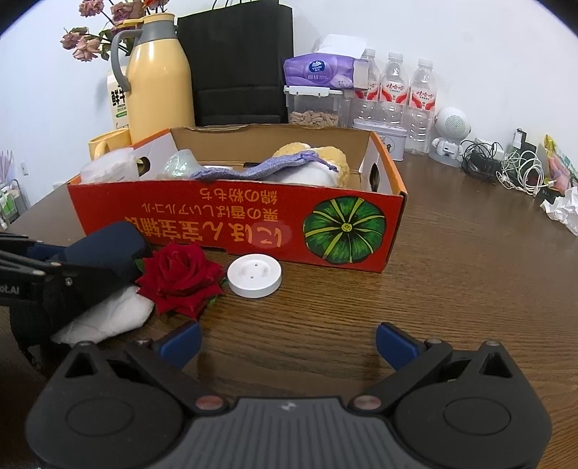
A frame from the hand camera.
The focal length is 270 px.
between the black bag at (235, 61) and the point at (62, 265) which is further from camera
I'd go with the black bag at (235, 61).
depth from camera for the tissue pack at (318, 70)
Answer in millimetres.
About 389 mm.
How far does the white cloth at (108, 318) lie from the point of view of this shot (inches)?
Estimated at 5.9 in.
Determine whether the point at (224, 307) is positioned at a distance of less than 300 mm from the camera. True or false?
True
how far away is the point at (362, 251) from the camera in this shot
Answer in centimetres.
Estimated at 19.9 cm.
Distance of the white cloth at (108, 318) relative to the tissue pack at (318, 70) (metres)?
About 0.478 m.
